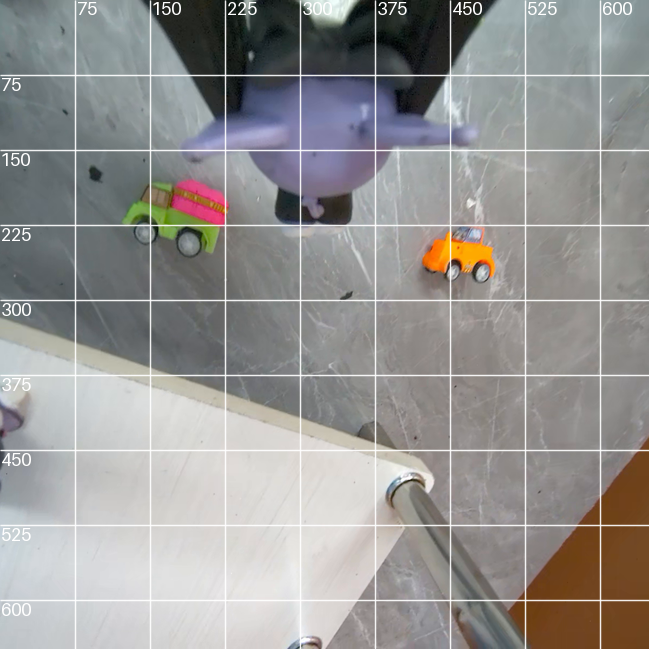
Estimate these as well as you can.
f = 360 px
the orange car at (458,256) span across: 3 centimeters
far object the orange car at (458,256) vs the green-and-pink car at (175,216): the orange car
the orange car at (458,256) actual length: 5 centimeters
